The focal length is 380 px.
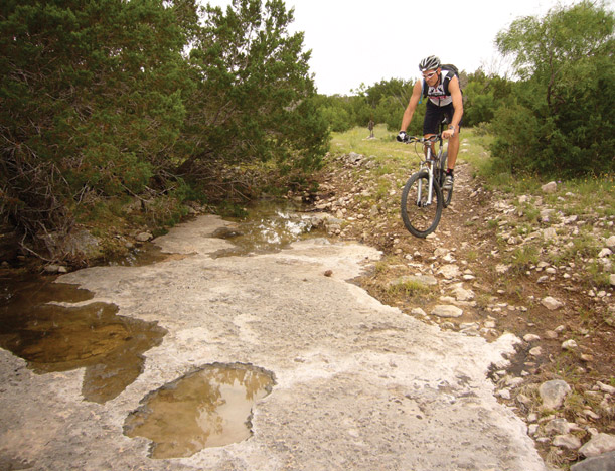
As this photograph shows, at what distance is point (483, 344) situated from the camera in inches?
125

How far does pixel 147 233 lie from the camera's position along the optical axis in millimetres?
5938

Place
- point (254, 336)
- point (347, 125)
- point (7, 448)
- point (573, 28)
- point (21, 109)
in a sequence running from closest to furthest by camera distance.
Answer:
1. point (7, 448)
2. point (254, 336)
3. point (21, 109)
4. point (573, 28)
5. point (347, 125)

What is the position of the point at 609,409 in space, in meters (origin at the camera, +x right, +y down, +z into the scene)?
(1.83, 1.05, 2.30)

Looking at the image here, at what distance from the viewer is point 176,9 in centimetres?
722

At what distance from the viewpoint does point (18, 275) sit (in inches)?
174

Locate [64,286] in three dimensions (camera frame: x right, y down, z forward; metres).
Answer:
(-2.66, 0.56, 4.15)

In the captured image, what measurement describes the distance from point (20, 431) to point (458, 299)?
3.74 metres

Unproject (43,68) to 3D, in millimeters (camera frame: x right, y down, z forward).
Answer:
(-2817, -1779, 4047)

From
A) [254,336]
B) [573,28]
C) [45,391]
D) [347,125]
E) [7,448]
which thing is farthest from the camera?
[347,125]

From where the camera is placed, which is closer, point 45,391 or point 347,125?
point 45,391

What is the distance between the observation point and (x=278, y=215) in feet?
25.6

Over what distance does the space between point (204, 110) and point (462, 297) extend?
5289mm

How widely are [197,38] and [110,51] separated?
10.4 ft

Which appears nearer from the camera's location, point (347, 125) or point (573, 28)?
point (573, 28)

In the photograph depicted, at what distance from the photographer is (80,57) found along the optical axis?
4.21 m

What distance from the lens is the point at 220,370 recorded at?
274cm

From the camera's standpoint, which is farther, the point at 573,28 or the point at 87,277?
the point at 573,28

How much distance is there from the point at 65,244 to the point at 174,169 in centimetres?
297

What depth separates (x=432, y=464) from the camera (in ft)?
6.50

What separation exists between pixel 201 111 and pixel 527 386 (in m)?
6.28

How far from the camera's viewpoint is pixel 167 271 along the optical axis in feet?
15.1

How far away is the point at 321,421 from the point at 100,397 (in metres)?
1.43
